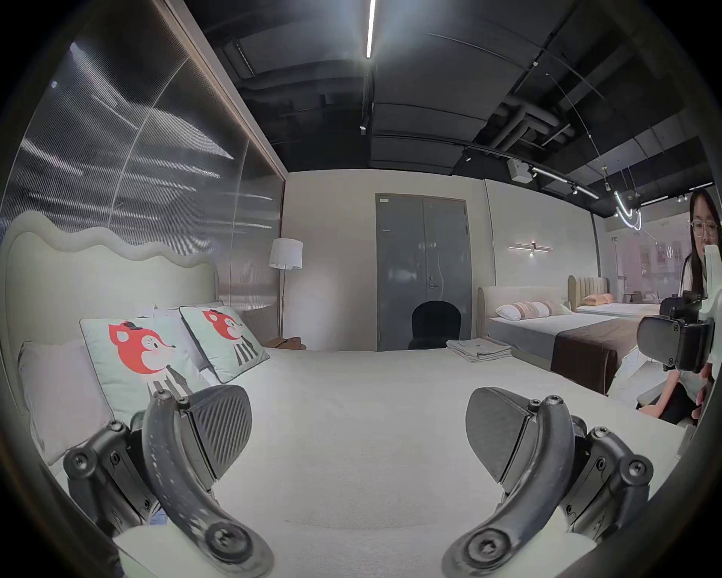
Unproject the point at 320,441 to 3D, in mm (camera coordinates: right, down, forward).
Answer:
(-105, 395, 456)

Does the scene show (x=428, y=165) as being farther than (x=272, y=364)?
Yes

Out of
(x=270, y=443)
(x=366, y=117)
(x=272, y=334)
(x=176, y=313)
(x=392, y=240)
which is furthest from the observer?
(x=392, y=240)

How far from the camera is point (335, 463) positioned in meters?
0.374

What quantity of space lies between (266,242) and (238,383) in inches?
82.33

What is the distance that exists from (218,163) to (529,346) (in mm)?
3426

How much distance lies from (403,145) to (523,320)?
9.110ft

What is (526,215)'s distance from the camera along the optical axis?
2958 mm

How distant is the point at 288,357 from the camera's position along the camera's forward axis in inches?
45.89

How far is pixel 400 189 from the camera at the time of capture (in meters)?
2.960

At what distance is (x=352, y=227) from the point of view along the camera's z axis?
9.639 ft

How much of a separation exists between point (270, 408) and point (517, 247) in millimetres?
3921

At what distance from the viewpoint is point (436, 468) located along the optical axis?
1.110 ft

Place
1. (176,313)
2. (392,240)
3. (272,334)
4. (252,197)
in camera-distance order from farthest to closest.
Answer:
(392,240) → (272,334) → (252,197) → (176,313)

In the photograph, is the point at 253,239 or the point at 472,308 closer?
the point at 253,239

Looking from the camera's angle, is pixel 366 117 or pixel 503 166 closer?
pixel 366 117

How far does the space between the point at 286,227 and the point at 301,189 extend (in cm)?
63.8

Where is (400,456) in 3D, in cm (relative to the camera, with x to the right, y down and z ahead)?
(9.0, 39.3, 39.6)

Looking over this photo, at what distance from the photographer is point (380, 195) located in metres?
2.961

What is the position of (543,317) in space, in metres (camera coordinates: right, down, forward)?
(2.578, 0.410, 2.301)

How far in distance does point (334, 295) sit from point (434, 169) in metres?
2.456

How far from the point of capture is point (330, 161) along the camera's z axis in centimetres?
298.7

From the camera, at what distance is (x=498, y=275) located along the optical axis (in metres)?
2.948
